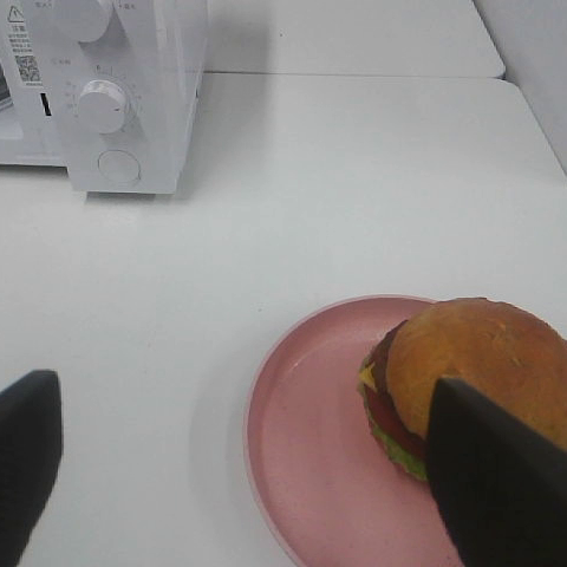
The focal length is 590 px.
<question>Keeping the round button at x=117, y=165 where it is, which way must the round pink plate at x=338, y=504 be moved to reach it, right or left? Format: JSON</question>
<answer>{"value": "left"}</answer>
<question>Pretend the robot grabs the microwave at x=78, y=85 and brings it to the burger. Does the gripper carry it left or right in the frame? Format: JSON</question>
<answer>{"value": "right"}</answer>
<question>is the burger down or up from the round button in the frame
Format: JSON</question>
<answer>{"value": "down"}</answer>
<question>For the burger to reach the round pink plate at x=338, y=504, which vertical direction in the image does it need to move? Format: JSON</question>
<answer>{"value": "down"}</answer>
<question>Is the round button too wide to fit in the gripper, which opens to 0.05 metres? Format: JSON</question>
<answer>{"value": false}</answer>
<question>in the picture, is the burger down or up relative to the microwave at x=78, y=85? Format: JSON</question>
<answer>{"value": "down"}</answer>
